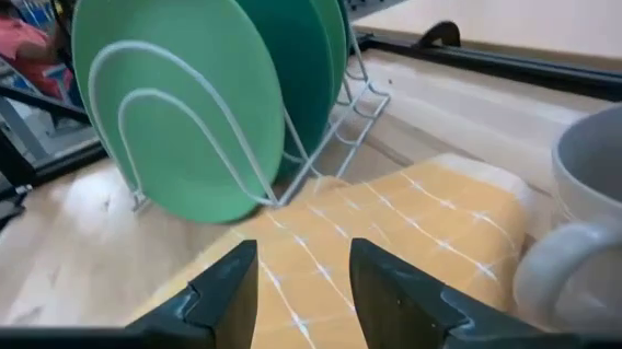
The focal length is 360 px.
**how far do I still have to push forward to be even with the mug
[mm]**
about 26 mm

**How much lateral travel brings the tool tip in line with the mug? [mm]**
right: 111 mm

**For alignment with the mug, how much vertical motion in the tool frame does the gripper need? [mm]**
down: 25 mm

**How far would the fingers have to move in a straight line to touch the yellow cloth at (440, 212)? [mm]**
about 186 mm

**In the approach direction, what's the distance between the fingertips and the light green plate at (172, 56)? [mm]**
about 228 mm

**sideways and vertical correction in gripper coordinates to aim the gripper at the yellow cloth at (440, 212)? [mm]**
right: 113 mm / down: 47 mm

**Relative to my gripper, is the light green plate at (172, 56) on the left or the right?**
left

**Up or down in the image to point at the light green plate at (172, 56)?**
up

